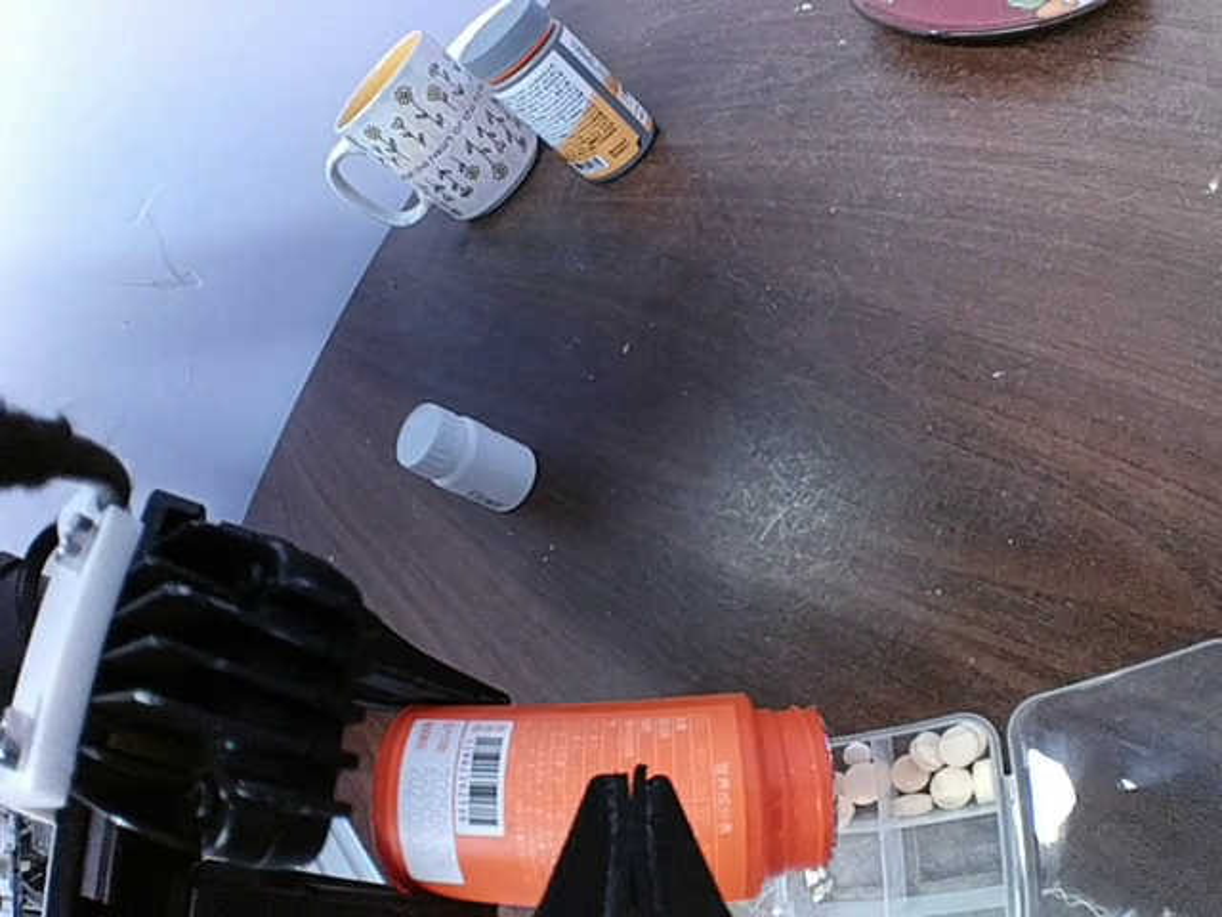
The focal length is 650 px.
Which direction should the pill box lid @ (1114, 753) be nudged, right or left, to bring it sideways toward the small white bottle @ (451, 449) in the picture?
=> left
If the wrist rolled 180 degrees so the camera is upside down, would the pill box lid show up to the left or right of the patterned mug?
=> left
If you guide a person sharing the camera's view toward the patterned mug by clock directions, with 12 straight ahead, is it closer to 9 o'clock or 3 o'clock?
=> 9 o'clock
